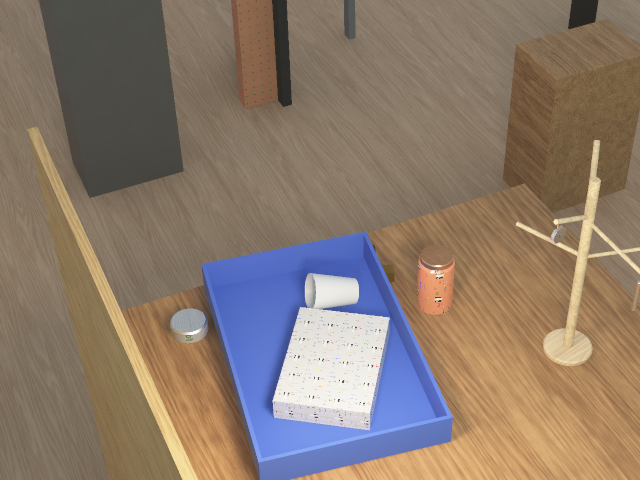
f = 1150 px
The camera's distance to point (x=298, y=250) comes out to 2.71 m.
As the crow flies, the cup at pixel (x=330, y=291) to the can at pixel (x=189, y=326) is 0.33 m.
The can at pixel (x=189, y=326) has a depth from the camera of 2.58 m.
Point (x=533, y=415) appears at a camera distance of 2.40 m.
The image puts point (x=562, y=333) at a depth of 2.56 m.
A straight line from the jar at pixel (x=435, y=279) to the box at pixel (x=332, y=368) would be 0.32 m long.
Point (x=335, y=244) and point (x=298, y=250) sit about 0.09 m from each other.
